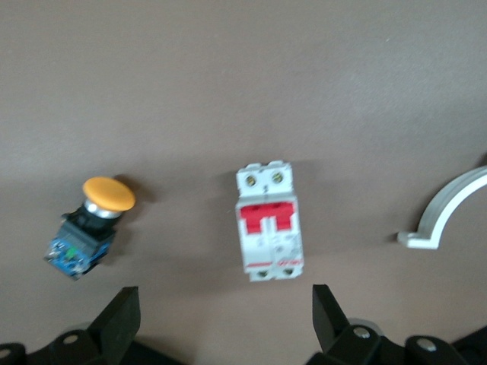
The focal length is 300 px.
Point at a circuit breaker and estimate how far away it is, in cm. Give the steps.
Pixel: (268, 222)
Endpoints: (237, 224), (299, 217)
Size in pixels = √((299 - 237)² + (224 - 217)²) = 62 px
Real size ≈ 3.7 cm
Depth = focal length × real size / size in pixels = 300 × 3.7 / 62 = 17.9 cm
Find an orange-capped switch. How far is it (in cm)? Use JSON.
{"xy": [90, 225], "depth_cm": 22.8}
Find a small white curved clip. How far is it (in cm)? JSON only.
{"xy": [449, 210], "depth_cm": 20.9}
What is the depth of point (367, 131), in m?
0.23
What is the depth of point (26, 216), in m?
0.26
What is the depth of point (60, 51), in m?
0.24
